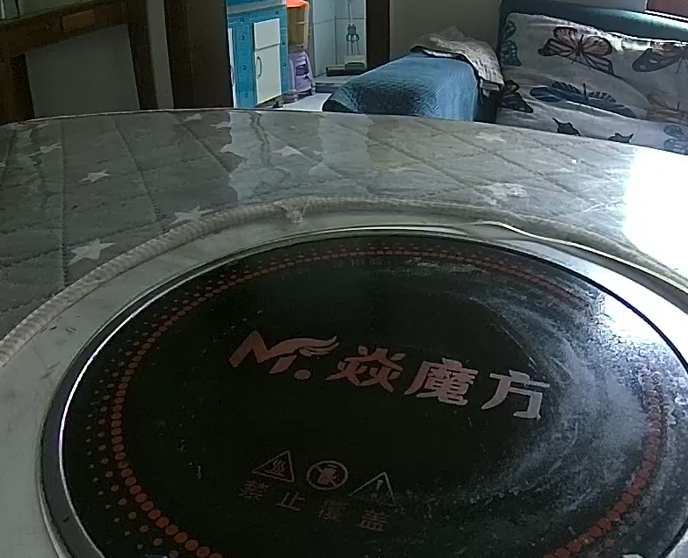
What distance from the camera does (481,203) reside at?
0.355 metres

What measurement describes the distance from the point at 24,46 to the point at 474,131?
1.787 m

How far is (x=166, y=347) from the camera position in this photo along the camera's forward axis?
0.796 ft

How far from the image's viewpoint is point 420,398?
20.6cm

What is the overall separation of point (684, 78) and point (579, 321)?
152.2 cm

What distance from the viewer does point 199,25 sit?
2.322 m

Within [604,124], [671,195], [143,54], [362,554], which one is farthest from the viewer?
[143,54]

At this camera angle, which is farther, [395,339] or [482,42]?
[482,42]

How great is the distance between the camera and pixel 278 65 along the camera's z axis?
3.435m

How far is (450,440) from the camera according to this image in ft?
0.615

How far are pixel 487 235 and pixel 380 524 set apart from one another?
7.41 inches

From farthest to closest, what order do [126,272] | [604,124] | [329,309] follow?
1. [604,124]
2. [126,272]
3. [329,309]

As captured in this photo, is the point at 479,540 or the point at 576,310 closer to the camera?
the point at 479,540

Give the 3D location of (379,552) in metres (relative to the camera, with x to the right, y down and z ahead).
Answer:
(0.008, 0.067, 0.152)

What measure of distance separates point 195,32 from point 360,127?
2067mm

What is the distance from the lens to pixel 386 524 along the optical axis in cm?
16.0

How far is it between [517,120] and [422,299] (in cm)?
136.8

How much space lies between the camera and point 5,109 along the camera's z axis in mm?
1843

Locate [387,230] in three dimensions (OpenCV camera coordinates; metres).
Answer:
(0.021, -0.024, 0.324)

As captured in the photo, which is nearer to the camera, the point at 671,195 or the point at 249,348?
the point at 249,348

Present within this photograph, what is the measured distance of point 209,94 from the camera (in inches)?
97.27

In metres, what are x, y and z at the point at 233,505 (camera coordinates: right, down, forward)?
(-0.031, 0.061, 0.169)

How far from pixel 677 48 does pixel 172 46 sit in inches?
67.99
